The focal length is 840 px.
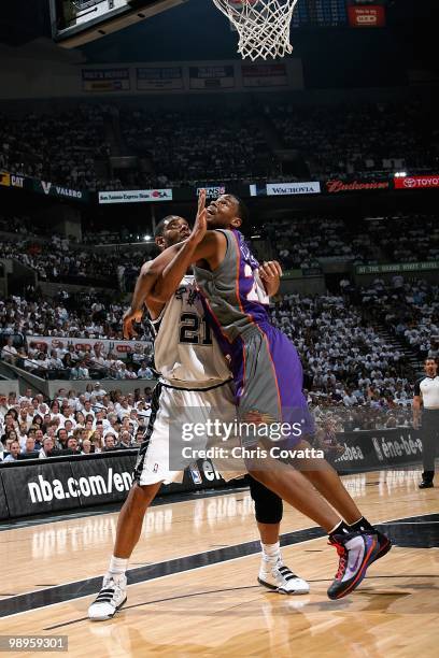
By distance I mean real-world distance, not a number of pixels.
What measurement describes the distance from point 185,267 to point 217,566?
2.50 m

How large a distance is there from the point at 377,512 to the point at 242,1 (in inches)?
238

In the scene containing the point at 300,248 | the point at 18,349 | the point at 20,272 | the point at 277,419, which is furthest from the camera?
the point at 300,248

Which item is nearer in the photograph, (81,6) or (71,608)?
(71,608)

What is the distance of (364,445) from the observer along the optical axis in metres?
16.2

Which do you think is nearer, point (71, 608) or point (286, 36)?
point (71, 608)

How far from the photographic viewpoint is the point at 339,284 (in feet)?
108

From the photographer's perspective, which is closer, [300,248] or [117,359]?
[117,359]

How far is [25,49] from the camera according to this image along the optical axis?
3447 centimetres

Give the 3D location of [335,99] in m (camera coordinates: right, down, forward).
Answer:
(5.33, -10.59, 38.50)

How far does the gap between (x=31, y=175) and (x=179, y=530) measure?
2431cm

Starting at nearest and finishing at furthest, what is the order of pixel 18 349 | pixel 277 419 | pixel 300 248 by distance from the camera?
pixel 277 419
pixel 18 349
pixel 300 248

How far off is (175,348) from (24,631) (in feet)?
5.22

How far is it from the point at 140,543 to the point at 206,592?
2630 mm

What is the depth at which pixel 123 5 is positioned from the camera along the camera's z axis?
7.76m

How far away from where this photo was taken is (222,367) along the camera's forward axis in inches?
176

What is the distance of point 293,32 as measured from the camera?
3500 centimetres

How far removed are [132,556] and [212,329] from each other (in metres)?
2.66

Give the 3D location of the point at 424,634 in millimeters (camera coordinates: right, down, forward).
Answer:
(817, 1220, 3330)

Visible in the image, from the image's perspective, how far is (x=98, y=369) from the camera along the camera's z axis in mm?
18438

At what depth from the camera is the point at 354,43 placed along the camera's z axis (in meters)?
38.2

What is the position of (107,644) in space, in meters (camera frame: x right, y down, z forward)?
(-0.48, 1.35, 3.56)

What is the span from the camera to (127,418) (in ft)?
45.1
